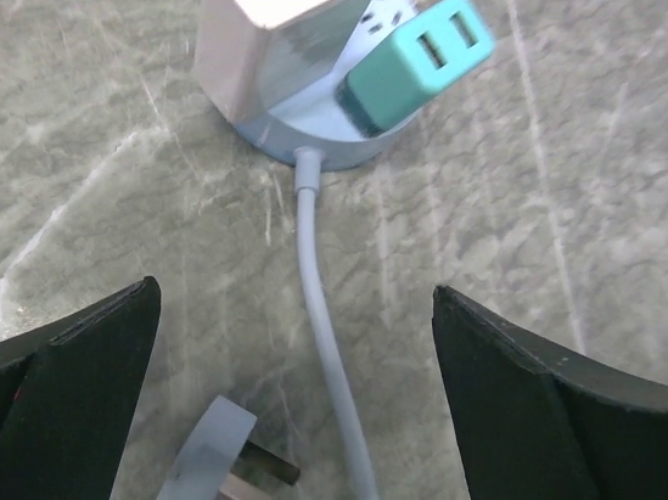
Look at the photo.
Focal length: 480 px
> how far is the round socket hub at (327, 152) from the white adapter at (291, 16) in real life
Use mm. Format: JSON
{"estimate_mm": 74}
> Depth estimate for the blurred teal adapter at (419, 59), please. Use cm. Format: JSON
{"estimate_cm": 15.4}
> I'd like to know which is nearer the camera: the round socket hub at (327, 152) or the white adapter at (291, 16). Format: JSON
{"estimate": "white adapter"}
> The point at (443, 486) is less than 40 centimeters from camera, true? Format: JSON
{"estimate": true}
